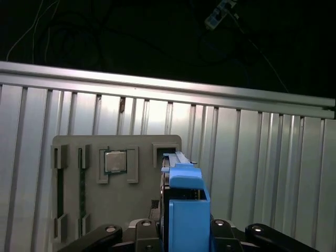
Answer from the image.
**Next: the disk located at (184, 207) or the processor chip located at (116, 161), which is closer to the camera?**
disk

**The grey parts tray located at (105, 199) is how far from the camera (centimetres)? Leave out the unit.**
33.3

**Would the processor chip located at (116, 161) go between two walls 2 centimetres apart?**
no

